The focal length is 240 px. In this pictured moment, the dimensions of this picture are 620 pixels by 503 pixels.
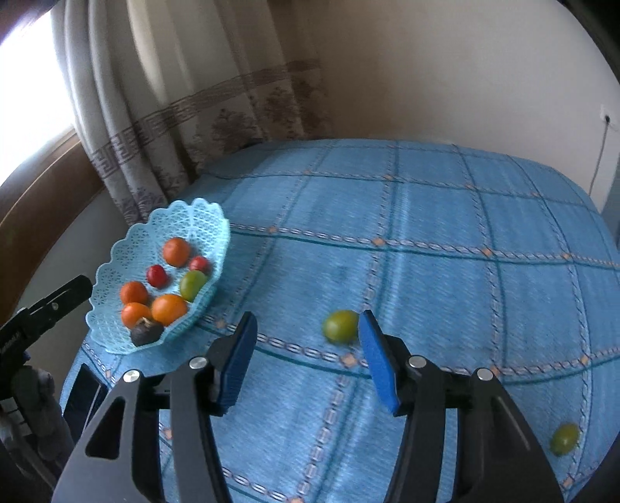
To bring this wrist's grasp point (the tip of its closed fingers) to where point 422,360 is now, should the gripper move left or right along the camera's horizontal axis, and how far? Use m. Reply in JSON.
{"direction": "right", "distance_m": 0.040}

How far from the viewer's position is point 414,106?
80.5cm

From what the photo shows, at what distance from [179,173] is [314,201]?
0.286 m

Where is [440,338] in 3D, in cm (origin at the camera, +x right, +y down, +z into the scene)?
(11.1, 6.9, 16.9)

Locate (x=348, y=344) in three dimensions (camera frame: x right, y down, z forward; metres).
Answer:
(0.034, 0.074, 0.186)

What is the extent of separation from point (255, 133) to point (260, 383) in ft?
1.926

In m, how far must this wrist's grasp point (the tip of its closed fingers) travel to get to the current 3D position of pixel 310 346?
0.074

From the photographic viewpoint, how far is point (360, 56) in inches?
28.32

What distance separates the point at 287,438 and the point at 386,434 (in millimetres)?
74

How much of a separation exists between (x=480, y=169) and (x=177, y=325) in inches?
18.37

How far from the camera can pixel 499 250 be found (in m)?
0.202

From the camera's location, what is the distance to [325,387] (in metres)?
0.166

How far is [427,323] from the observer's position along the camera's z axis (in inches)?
7.12

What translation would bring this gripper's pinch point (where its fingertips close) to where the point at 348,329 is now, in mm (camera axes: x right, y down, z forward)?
(31, 20, 47)

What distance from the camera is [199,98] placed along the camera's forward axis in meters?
0.431

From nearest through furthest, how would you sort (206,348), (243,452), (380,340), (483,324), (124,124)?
(380,340), (243,452), (483,324), (206,348), (124,124)

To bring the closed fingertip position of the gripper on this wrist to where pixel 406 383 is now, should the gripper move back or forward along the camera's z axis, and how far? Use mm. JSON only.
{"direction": "back", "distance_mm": 62}

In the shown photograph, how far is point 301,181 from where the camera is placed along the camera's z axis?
34.8cm

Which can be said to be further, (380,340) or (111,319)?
(111,319)

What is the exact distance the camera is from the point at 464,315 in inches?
6.84

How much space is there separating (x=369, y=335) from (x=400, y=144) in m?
0.426

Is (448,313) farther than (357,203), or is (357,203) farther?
(357,203)

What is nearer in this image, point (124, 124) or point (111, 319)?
point (111, 319)

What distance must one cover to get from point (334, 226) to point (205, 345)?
0.193 metres

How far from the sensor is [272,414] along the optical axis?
6.18 inches

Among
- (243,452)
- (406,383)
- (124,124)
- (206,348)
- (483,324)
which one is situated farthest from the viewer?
(124,124)

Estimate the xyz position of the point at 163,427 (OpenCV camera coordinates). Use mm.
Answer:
(-135, 162, 149)
